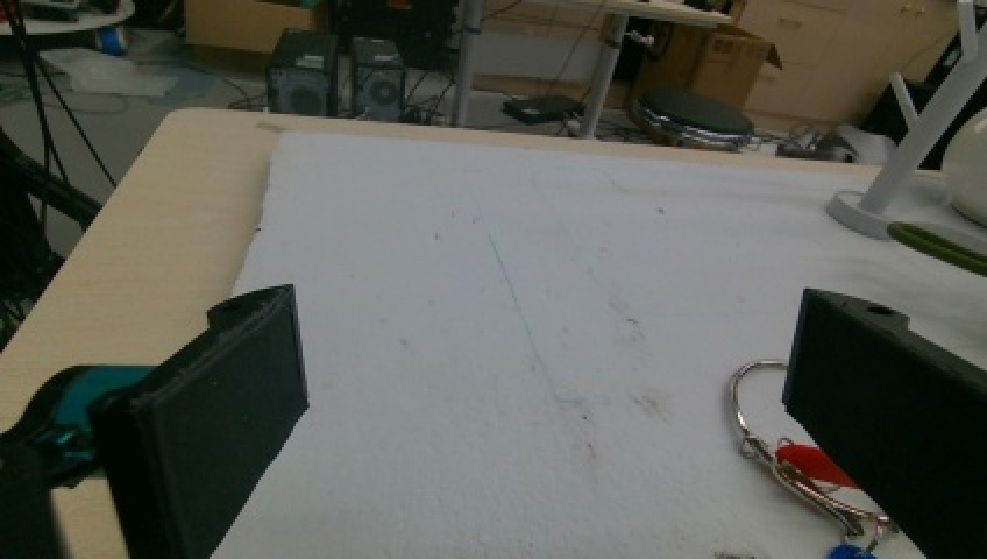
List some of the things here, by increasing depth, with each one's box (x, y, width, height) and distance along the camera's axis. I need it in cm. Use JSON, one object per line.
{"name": "metal keychain", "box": [729, 359, 170, 200], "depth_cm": 19.5}
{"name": "black stool", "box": [633, 89, 121, 62], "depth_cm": 126.7}
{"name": "black speaker", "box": [268, 28, 70, 88], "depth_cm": 136.6}
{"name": "black speaker", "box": [352, 37, 53, 84], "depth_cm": 151.1}
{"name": "cardboard box", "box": [629, 23, 153, 86], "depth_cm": 209.8}
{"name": "wooden cabinet", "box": [738, 0, 219, 130], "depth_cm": 263.2}

